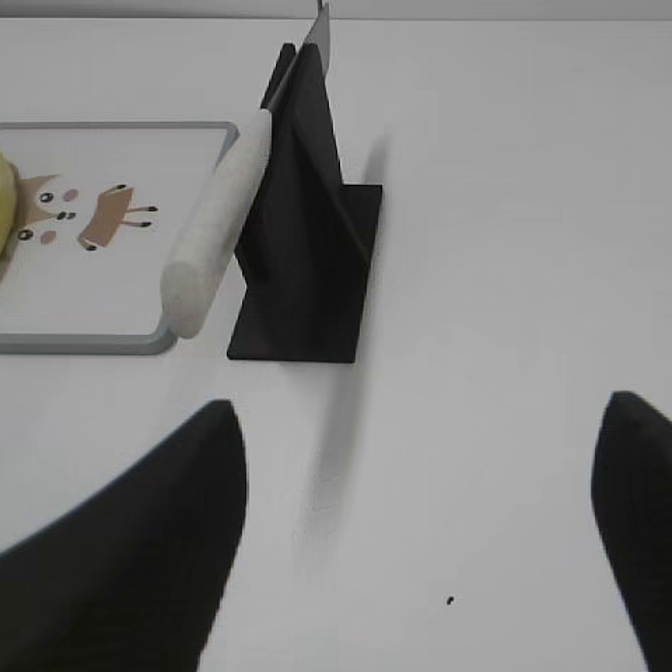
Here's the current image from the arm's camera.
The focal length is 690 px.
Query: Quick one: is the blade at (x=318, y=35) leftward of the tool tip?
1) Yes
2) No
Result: 1) Yes
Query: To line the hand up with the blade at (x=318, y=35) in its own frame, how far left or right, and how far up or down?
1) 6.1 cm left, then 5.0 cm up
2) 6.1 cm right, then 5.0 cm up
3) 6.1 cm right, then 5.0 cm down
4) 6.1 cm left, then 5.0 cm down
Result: 1) 6.1 cm left, then 5.0 cm up
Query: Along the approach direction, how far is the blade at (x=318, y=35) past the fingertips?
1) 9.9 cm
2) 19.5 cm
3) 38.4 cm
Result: 3) 38.4 cm
